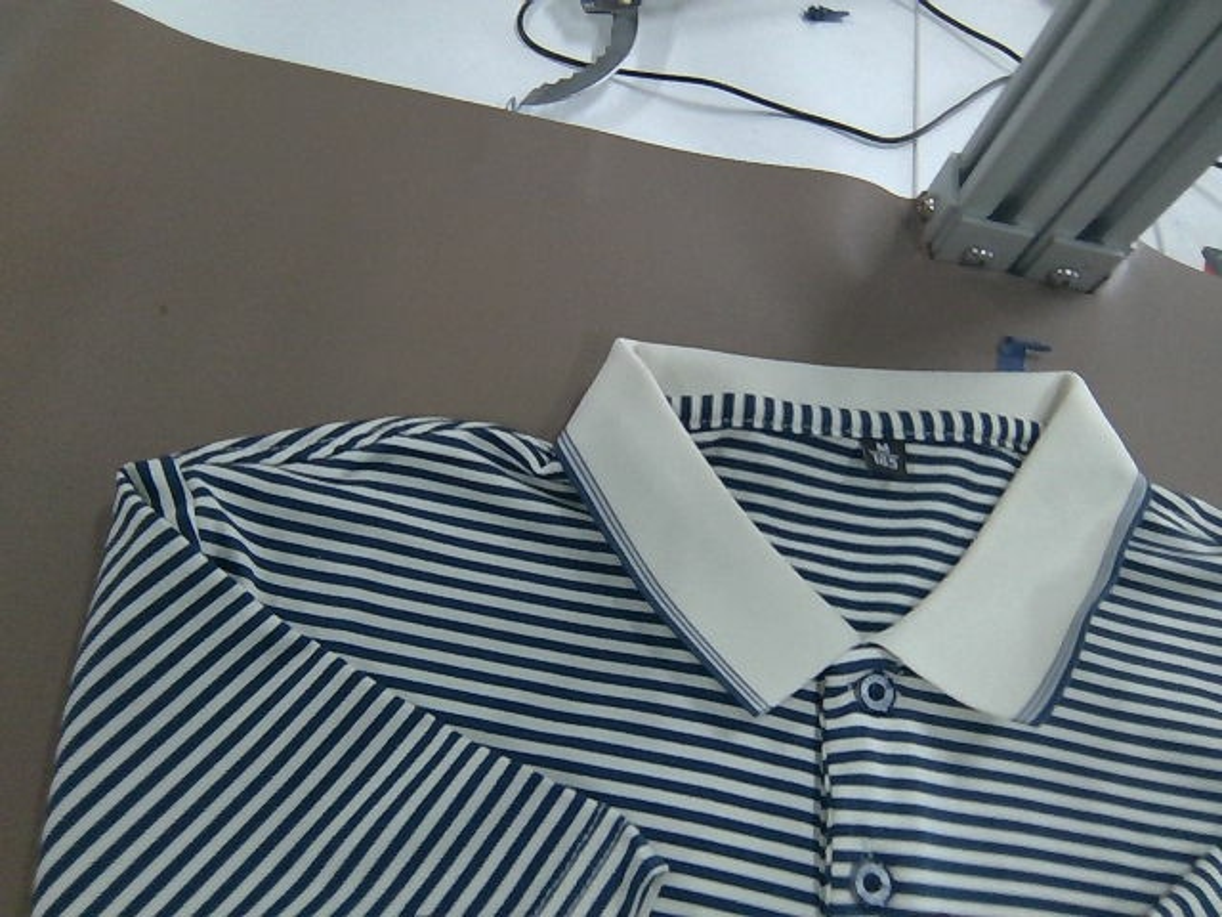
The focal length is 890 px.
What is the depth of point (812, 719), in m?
0.250
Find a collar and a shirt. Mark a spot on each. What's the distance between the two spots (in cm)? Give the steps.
Collar: pixel (995, 635), depth ≈ 25.6 cm
Shirt: pixel (799, 639), depth ≈ 25.4 cm
Offset across the image ≈ 5.7 cm
Depth offset = 25.6 - 25.4 = 0.2 cm
Straight-line distance = √(offset across the image² + depth offset²) = √(5.7² + 0.2²) = 5.7 cm
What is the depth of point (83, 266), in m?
0.281
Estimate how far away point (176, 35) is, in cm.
32.6
